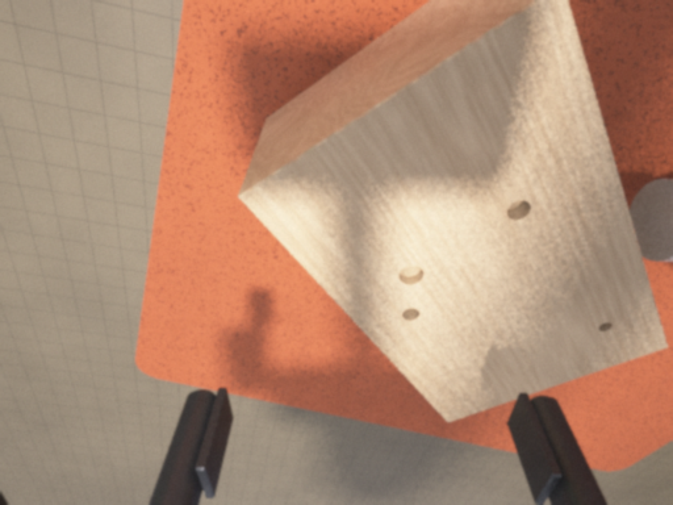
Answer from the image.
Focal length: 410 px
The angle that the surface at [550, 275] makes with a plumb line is 90 deg.
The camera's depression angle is 53 deg.
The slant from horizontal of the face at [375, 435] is 0 deg.
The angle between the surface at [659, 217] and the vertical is 0 deg.
